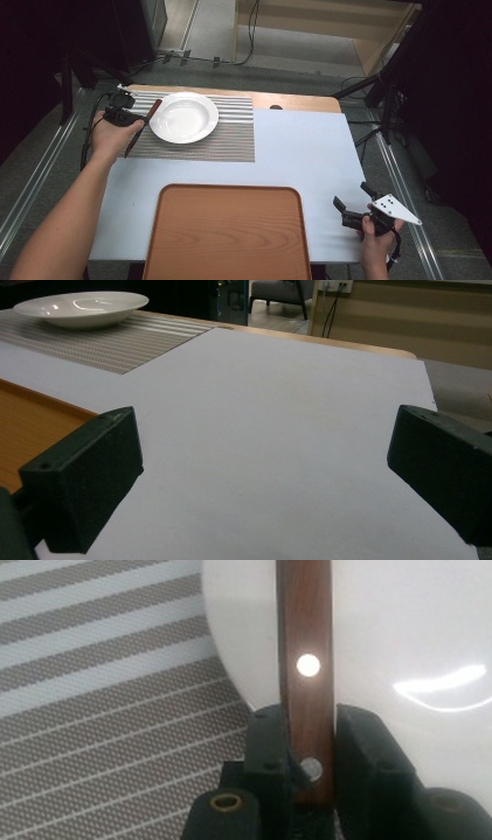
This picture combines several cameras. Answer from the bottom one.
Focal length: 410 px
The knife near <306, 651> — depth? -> 9.8 cm
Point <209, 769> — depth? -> 17.2 cm
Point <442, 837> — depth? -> 6.1 cm
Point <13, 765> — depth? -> 17.2 cm
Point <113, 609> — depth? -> 20.1 cm
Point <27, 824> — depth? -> 16.3 cm
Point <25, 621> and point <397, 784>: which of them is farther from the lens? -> Point <25, 621>
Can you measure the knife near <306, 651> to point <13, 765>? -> 13.8 cm
